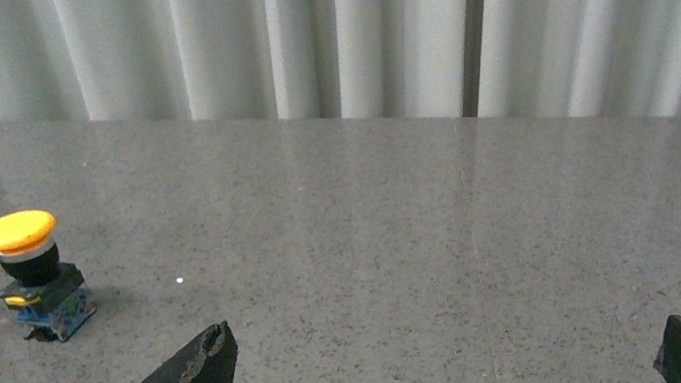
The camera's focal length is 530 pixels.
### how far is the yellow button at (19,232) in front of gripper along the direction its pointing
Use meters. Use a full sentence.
Only counting the approach direction, the yellow button at (19,232) is forward of the fingertip plane by 0.177 m.

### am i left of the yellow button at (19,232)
No

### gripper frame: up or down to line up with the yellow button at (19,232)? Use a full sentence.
In the end effector's frame, pointing straight at the yellow button at (19,232) requires the gripper to move down.

